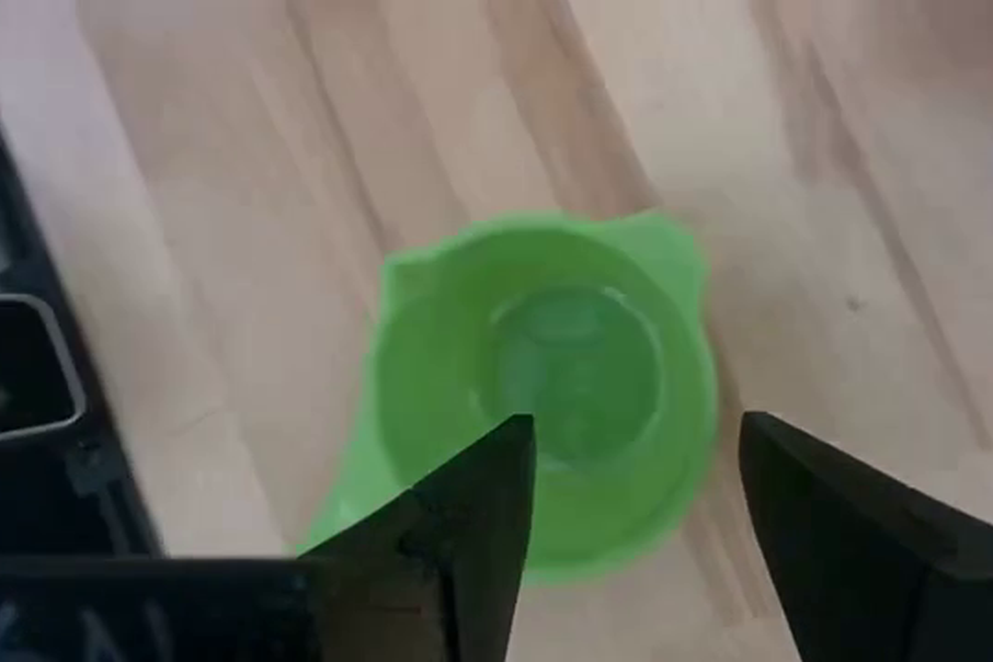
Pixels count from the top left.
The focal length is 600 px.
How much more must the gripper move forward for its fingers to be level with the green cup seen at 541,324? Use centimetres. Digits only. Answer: 4.3
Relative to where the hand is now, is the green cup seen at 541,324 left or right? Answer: left
